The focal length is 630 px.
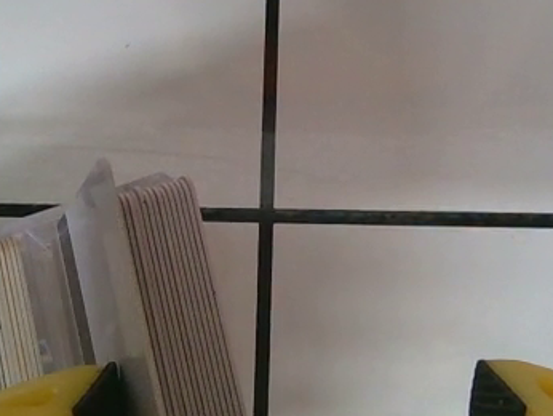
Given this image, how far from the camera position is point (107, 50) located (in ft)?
0.604

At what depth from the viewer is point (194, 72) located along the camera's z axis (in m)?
0.181

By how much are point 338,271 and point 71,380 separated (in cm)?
9.7

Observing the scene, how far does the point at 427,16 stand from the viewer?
17.5 cm

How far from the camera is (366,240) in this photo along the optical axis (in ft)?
0.563

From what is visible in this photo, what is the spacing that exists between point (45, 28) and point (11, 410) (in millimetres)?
139

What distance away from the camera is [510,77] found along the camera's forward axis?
0.561ft

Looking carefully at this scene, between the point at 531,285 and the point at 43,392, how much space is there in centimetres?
12.8

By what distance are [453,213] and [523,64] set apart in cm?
4.6

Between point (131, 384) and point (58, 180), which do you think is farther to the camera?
point (58, 180)

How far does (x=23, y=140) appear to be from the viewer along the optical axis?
0.605ft

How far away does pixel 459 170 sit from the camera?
170 mm

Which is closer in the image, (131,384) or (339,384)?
(131,384)

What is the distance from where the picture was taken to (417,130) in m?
0.172

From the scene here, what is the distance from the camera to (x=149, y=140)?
18.0 centimetres

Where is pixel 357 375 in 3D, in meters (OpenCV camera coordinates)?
(0.021, 0.044, 0.169)

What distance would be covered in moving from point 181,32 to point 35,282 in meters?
0.095

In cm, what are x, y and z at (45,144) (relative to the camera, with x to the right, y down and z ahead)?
(-6.7, -1.9, 18.4)

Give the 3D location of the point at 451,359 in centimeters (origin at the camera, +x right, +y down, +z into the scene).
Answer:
(4.6, 3.9, 16.7)
